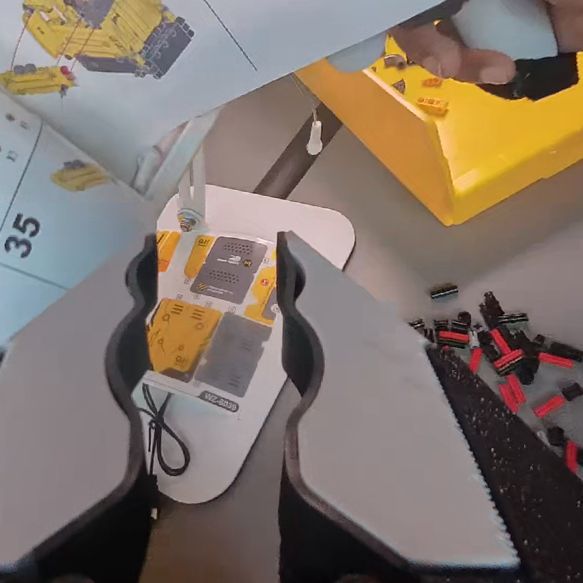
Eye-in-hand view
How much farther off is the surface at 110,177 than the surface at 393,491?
107 millimeters
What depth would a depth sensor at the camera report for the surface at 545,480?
77 millimeters
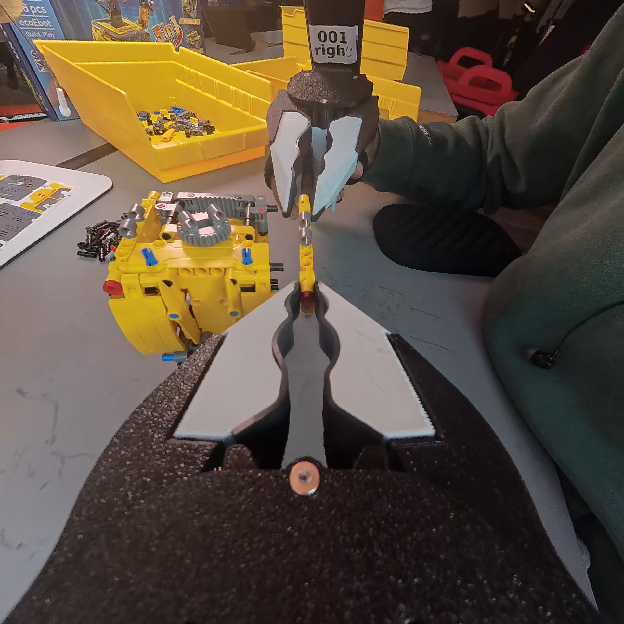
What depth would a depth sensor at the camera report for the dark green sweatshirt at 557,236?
215 millimeters
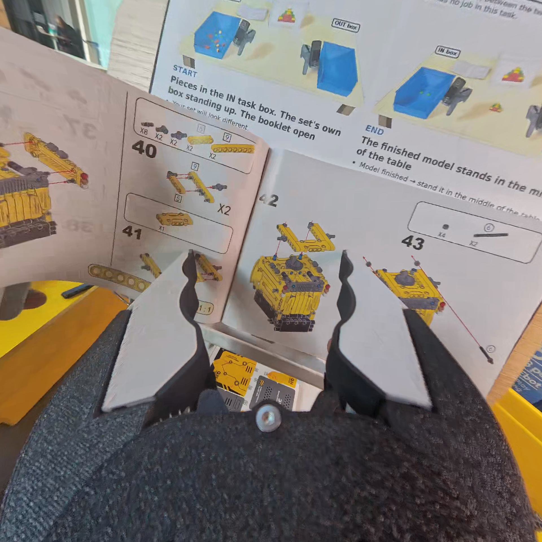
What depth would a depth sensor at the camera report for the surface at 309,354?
165 millimeters
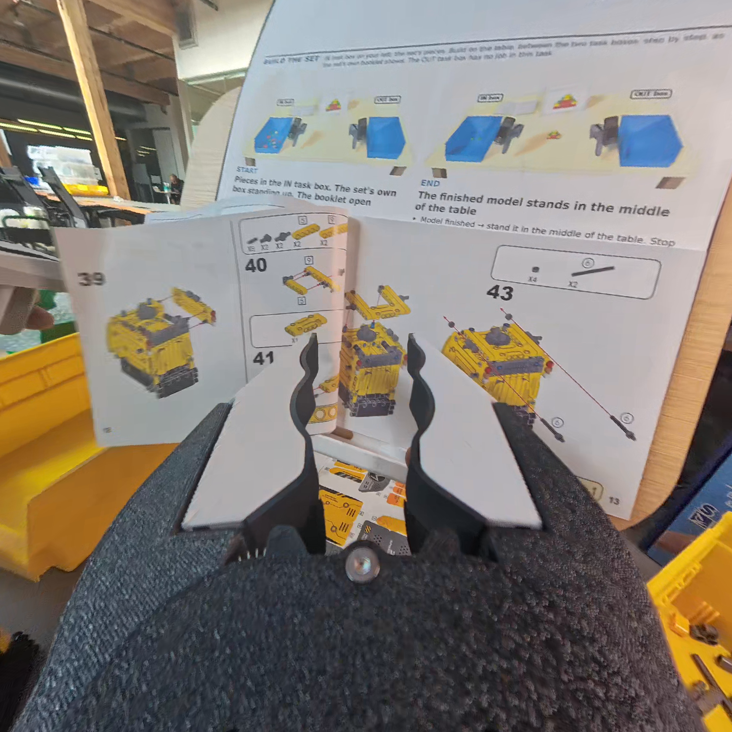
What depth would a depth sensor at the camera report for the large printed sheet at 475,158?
169 millimeters
